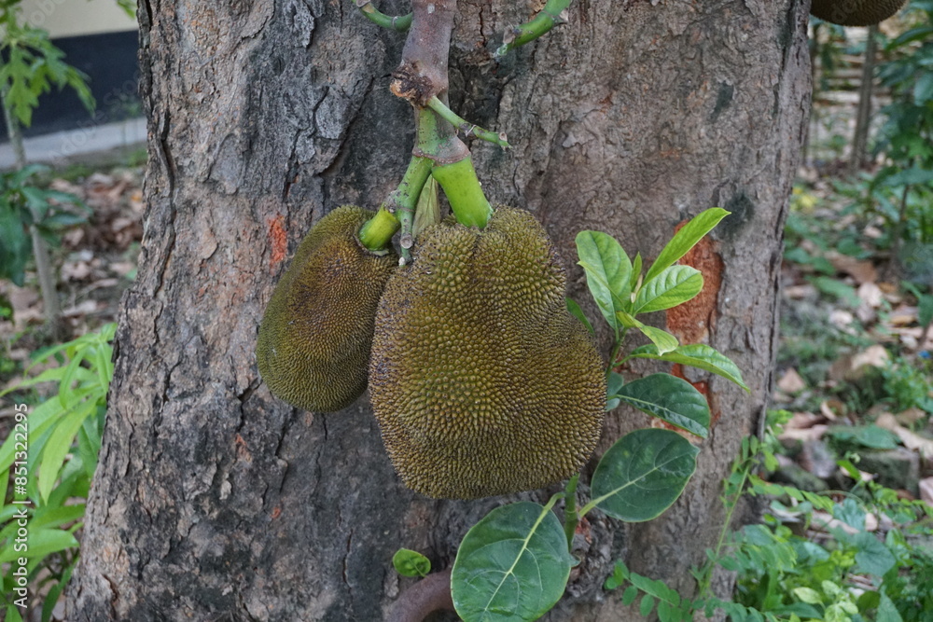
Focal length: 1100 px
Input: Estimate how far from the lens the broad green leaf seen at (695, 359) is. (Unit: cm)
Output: 115.0 cm
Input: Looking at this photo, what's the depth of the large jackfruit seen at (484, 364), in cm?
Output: 107.7 cm
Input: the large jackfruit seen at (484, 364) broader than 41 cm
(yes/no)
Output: No
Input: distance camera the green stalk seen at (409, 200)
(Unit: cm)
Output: 111.3 cm
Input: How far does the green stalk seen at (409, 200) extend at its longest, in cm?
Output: 10.4 cm
